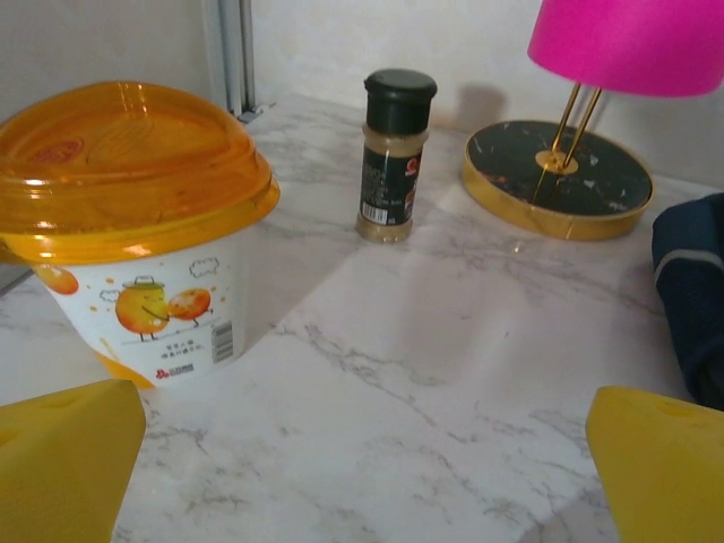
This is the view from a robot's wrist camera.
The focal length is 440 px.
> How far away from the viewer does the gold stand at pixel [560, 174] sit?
~36 centimeters.
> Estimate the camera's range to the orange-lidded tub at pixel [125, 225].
~13 centimeters.
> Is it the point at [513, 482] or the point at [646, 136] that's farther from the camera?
The point at [646, 136].
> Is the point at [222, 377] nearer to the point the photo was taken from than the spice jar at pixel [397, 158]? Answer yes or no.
Yes.
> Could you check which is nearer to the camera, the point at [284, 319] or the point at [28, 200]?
The point at [28, 200].
